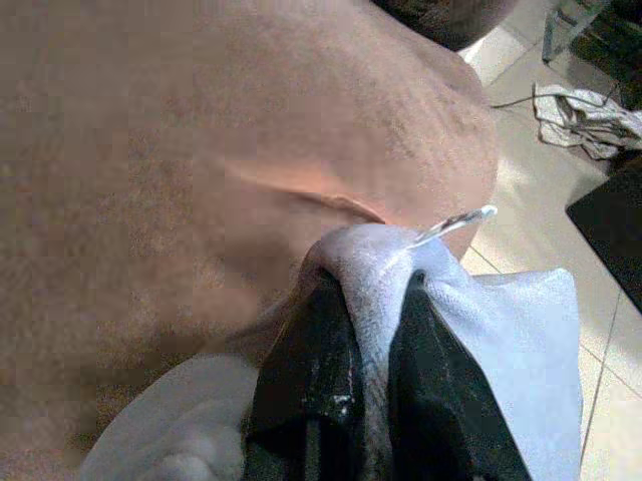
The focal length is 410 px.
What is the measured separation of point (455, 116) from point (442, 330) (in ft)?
0.890

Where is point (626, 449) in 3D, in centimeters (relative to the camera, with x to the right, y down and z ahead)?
(54.6, 37.7, 75.0)

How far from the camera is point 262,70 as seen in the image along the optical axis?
223mm

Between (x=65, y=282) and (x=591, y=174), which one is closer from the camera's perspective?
(x=65, y=282)

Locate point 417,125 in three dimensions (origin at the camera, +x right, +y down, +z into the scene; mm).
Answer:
(59, -78, 270)

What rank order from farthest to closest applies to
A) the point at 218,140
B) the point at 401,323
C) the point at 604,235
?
1. the point at 604,235
2. the point at 218,140
3. the point at 401,323

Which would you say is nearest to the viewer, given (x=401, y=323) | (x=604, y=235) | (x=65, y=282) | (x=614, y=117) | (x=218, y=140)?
(x=401, y=323)

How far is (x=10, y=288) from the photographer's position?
139mm

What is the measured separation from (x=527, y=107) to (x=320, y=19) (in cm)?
109.5

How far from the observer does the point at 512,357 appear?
0.119m

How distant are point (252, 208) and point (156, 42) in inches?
3.93

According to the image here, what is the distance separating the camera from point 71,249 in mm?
149

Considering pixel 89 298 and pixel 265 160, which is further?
pixel 265 160

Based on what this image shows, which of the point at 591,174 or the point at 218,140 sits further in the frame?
the point at 591,174

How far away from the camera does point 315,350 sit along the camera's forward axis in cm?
6.4

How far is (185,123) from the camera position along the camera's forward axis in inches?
7.33

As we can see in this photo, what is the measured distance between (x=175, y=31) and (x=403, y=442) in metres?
0.223

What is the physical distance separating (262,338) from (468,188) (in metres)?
0.214

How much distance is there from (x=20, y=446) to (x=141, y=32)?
18.5 centimetres

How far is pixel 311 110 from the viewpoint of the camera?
227mm

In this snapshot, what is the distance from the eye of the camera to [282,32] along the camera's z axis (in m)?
0.249

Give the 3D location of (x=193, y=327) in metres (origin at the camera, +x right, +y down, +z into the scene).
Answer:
(-0.054, 0.033, 0.162)

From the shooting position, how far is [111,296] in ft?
0.496
